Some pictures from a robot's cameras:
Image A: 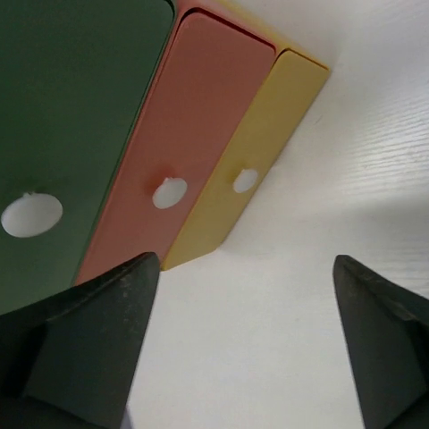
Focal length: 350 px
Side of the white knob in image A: left.
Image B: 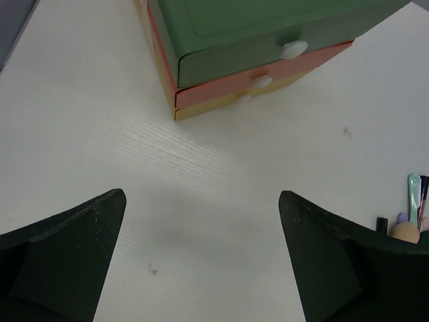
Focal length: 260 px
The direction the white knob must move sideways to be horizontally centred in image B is left.
